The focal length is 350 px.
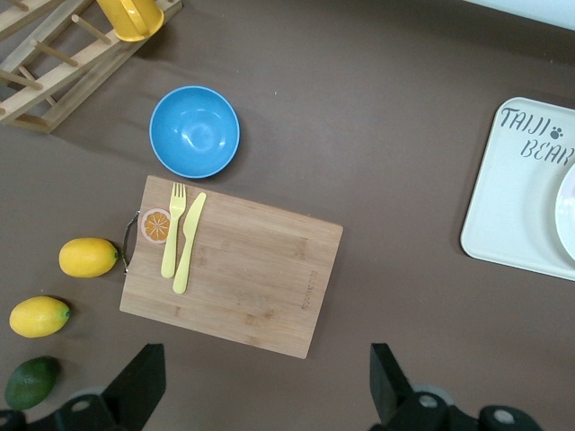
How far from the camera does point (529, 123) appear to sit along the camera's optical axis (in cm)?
56.3

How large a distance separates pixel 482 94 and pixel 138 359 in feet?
2.036

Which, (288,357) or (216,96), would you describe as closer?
(216,96)

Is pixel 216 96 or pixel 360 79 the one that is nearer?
pixel 216 96

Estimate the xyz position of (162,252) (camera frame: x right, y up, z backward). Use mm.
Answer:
(-213, -56, -576)

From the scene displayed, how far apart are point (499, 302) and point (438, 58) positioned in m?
0.420

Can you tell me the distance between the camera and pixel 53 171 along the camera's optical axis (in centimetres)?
57.9

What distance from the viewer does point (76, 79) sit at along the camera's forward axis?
557 mm

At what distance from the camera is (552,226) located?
1.902 ft

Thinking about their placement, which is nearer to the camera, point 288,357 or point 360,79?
point 360,79

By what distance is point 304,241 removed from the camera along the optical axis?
1.875 ft

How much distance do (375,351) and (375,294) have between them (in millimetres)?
472

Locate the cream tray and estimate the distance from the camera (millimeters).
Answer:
(502,225), 580 millimeters

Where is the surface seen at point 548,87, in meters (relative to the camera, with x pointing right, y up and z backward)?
(0.417, 0.213, -0.558)

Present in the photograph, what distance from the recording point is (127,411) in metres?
0.116

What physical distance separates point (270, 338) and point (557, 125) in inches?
23.22

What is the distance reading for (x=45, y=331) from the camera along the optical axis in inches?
21.89

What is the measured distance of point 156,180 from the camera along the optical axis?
56.4 centimetres
